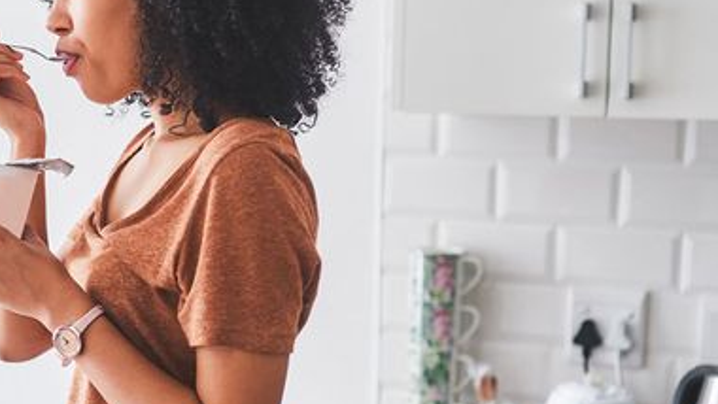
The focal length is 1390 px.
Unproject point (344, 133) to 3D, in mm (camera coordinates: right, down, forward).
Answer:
(-27, -126, 2555)

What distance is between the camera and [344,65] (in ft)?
8.28

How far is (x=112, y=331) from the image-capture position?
1.28 m

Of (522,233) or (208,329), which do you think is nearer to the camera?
(208,329)

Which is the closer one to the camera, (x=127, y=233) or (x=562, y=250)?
(x=127, y=233)

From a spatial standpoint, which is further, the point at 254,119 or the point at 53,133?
the point at 53,133

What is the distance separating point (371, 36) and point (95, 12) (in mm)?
1173

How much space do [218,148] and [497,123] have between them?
117cm

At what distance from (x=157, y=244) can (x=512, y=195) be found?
1191mm

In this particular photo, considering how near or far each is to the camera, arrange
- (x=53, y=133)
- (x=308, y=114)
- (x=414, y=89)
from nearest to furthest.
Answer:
1. (x=308, y=114)
2. (x=414, y=89)
3. (x=53, y=133)

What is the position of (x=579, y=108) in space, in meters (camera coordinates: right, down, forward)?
(0.33, -0.14, 2.11)

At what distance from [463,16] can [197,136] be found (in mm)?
795

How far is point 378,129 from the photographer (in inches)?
98.9

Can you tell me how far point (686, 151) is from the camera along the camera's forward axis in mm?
2323

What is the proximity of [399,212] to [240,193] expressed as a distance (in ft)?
4.08

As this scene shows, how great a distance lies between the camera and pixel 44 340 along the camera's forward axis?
1.59 m

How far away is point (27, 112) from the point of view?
5.18 feet

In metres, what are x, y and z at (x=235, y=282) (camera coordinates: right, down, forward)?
(-0.11, 0.07, 1.22)

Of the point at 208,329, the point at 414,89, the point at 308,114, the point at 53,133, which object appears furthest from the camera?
the point at 53,133

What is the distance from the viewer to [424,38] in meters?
2.16

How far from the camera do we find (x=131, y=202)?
4.73ft

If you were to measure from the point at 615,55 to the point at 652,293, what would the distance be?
476mm

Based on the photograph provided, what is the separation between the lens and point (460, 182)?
2.44m
